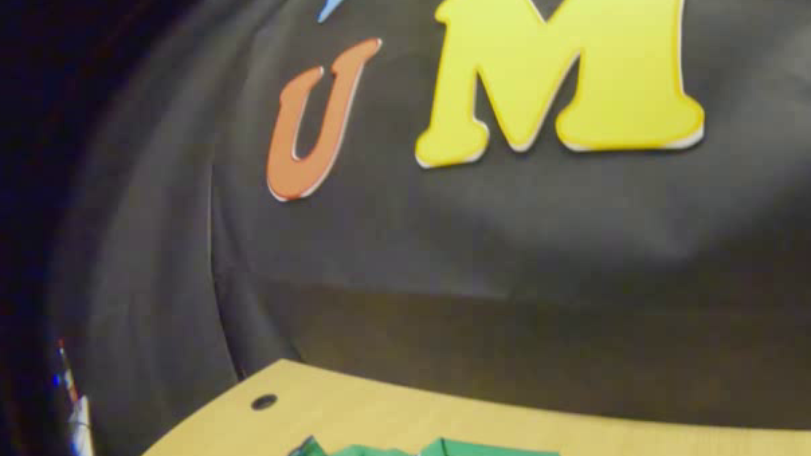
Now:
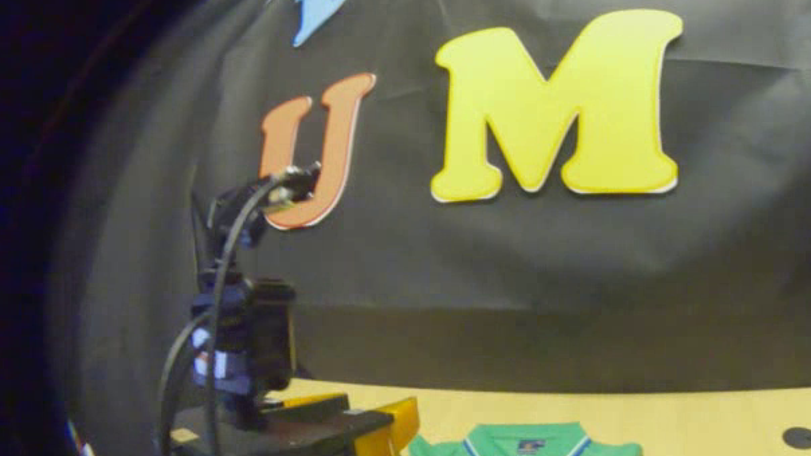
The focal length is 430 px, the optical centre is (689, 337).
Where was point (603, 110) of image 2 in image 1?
[610, 49]
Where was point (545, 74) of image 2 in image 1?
[545, 15]
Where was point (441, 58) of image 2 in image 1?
[440, 12]
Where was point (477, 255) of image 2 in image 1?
[455, 230]
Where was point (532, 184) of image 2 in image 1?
[521, 140]
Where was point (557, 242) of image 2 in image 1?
[550, 213]
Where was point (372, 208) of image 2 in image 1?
[361, 177]
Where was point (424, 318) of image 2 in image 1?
[401, 304]
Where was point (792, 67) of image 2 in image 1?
out of view
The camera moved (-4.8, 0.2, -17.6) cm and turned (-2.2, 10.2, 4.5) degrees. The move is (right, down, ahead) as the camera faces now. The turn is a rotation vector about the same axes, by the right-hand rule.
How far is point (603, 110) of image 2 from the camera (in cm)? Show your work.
Match in image 1: (610, 49)
Lens distortion: too large to triangulate
Estimated depth: about 47.0 cm
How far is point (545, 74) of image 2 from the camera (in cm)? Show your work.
Match in image 1: (545, 15)
Lens distortion: too large to triangulate
Estimated depth: about 44.6 cm
